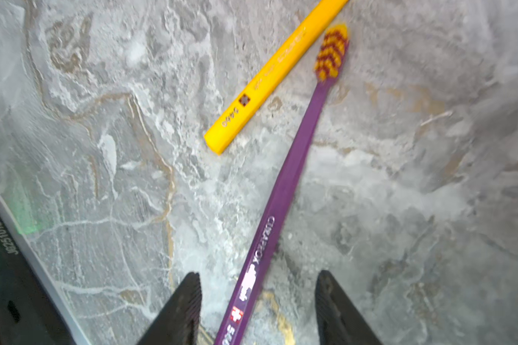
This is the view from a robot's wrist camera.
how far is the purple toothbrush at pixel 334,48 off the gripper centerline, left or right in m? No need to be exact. Right by 0.04 meters
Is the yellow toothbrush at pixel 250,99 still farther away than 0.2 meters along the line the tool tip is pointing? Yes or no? No
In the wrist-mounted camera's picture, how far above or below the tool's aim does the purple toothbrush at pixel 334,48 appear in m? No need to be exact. Up by 0.07 meters
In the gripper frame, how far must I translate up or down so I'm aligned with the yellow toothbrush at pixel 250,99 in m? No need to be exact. Up by 0.04 meters
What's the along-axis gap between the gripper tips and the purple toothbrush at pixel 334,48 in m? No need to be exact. About 0.07 meters
